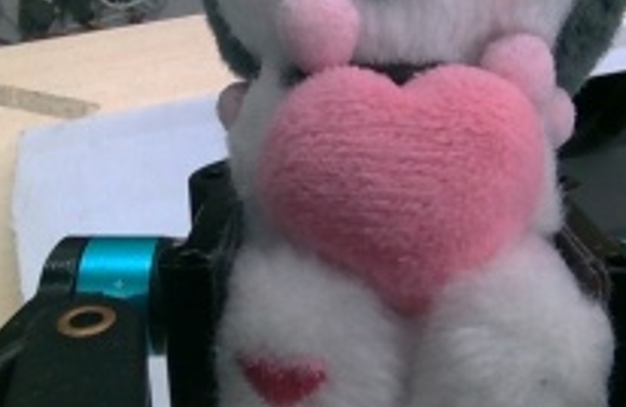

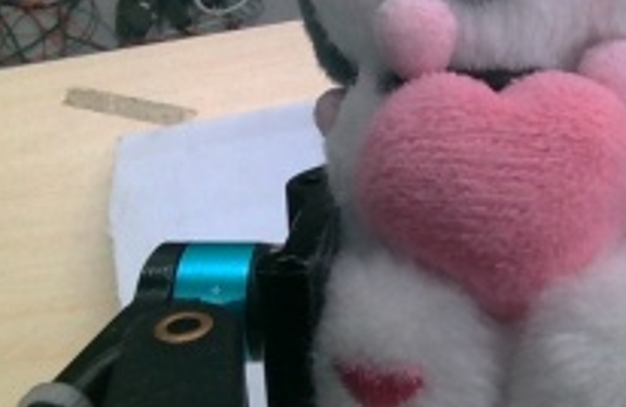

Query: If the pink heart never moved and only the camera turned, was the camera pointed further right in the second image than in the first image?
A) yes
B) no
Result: B
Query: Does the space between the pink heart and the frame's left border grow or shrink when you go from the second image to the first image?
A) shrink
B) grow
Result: A
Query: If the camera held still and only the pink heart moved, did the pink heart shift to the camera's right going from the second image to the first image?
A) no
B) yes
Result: A
